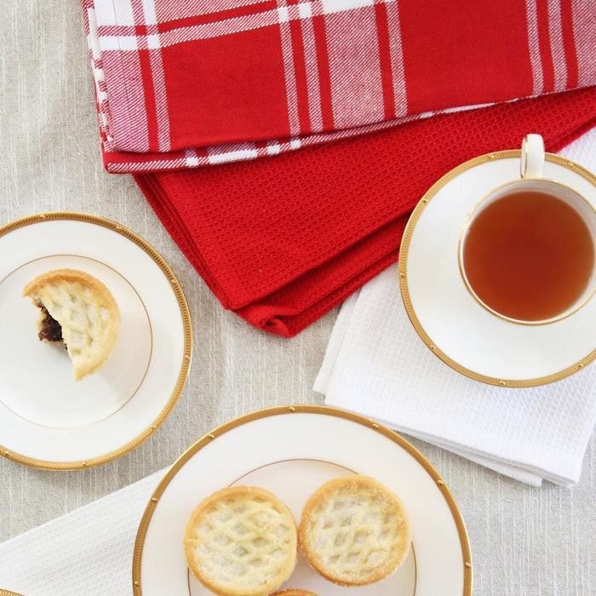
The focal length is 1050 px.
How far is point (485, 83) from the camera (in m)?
0.657
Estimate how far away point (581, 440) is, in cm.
67.3
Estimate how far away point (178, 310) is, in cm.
67.2
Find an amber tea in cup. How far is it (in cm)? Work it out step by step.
Position in the image: (529, 256)
Opposite edges: (481, 210), (576, 302)
Span in the image = √((576 − 481)² + (302 − 210)²) = 132 px
Real span ≈ 8.0 cm
Distance = focal length × real span ÷ span in the image = 1050 × 8.0 ÷ 132 = 63.6 cm
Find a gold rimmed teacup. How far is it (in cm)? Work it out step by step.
Position in the image: (540, 204)
Opposite edges: (519, 323), (540, 138)
Span in the image = √((540 − 519)² + (323 − 138)²) = 186 px
Real span ≈ 11.1 cm
Distance = focal length × real span ÷ span in the image = 1050 × 11.1 ÷ 186 = 62.7 cm
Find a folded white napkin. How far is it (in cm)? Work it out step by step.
Position in the image: (449, 397)
Opposite edges: (332, 335), (587, 440)
Span in the image = √((587 − 332)² + (440 − 335)²) = 276 px
Real span ≈ 17.8 cm
Distance = focal length × real span ÷ span in the image = 1050 × 17.8 ÷ 276 = 67.7 cm
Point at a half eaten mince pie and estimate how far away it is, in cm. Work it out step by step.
Position in the image: (77, 317)
Opposite edges: (48, 272), (104, 363)
Span in the image = √((104 − 48)² + (363 − 272)²) = 107 px
Real span ≈ 6.7 cm
Distance = focal length × real span ÷ span in the image = 1050 × 6.7 ÷ 107 = 65.7 cm
